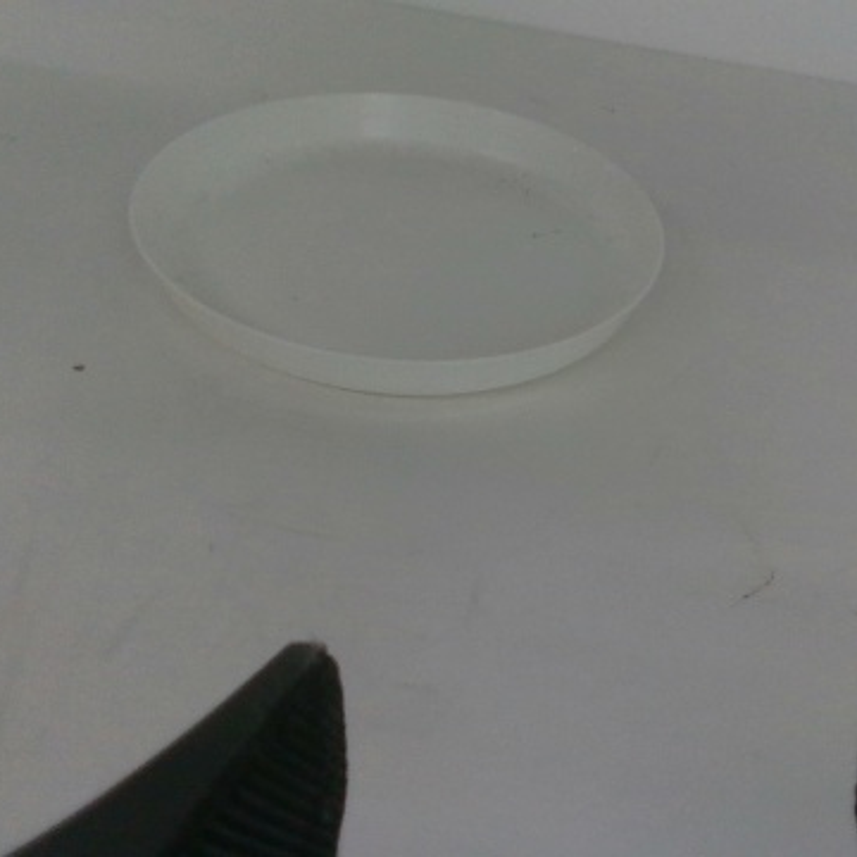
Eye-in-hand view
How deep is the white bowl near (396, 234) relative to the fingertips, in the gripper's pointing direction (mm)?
307 millimeters
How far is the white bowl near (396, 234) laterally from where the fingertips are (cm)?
6.8 centimeters left
